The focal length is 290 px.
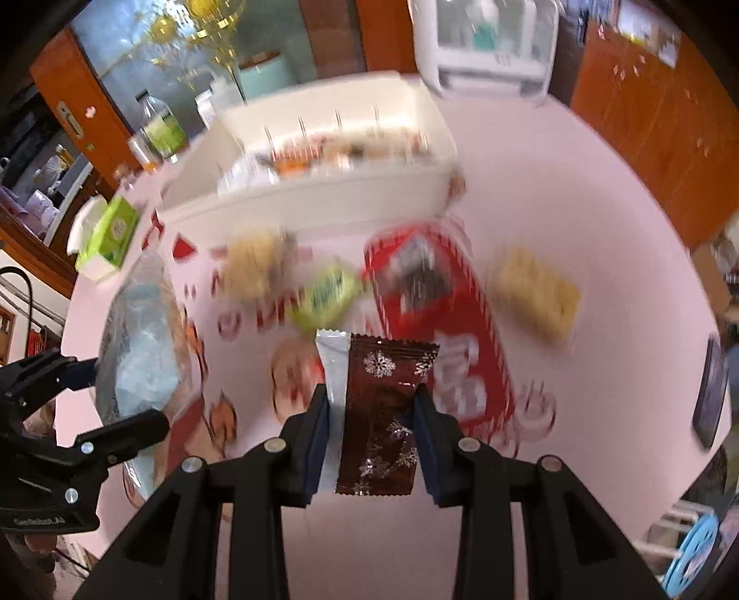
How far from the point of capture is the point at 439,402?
21.3 cm

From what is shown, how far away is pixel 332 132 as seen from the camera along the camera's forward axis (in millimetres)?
376

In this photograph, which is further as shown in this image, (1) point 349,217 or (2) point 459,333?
(1) point 349,217

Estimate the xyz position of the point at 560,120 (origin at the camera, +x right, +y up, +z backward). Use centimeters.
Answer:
(38.4, 39.9, -36.7)

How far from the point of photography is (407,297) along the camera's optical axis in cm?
24.3

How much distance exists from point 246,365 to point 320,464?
7.35 inches

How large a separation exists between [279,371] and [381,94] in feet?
1.319

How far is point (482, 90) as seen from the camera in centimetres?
37.6

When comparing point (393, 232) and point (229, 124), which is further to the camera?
point (229, 124)

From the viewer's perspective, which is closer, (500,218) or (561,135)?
(500,218)

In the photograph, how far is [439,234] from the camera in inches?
10.79

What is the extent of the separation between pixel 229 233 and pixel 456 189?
264 millimetres

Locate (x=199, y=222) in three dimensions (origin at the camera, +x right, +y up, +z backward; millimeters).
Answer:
(-180, 101, -246)

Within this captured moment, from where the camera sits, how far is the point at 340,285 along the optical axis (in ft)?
0.799

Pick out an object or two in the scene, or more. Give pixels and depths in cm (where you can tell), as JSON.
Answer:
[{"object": "pale puffed snack", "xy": [257, 268], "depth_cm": 25.1}, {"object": "round table", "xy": [578, 194], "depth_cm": 28.4}, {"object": "green packet", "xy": [328, 296], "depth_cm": 24.2}, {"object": "red-edged dark packet", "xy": [416, 273], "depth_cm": 24.3}, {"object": "green box", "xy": [109, 240]}, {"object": "long white tray", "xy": [324, 203], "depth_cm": 24.6}]

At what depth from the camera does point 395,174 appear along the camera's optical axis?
8.40 inches

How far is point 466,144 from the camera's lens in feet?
1.102

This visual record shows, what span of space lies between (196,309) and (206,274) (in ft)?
0.146
